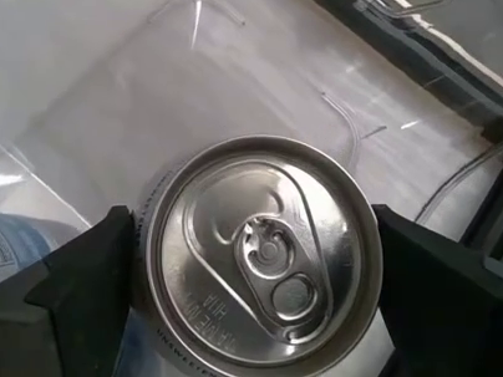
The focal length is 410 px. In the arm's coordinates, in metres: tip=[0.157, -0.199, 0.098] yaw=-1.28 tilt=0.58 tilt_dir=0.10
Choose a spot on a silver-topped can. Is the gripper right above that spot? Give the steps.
Silver-topped can: pixel (259, 256)
Going straight down, the gripper lands at: (252, 223)
Error right in the picture: about -0.004 m
Error up in the picture: about -0.008 m
Picture right, in the arm's axes = (cos(yaw), sin(yaw)) = (cos(-1.28), sin(-1.28)) = (0.287, -0.958)
Picture up, in the arm's axes = (-sin(yaw), cos(yaw)) = (0.958, 0.287)
Move = error right * picture right + error up * picture up = -0.004 * (0.287, -0.958) + (-0.008) * (0.958, 0.287) = (-0.009, 0.002) m
Target = tip + move = (0.157, -0.199) + (-0.009, 0.002) = (0.148, -0.197) m
Length of the move = sqrt((-0.009)^2 + 0.002^2) = 0.009 m
Lined up (within 0.02 m)? 0.009 < 0.02, so yes
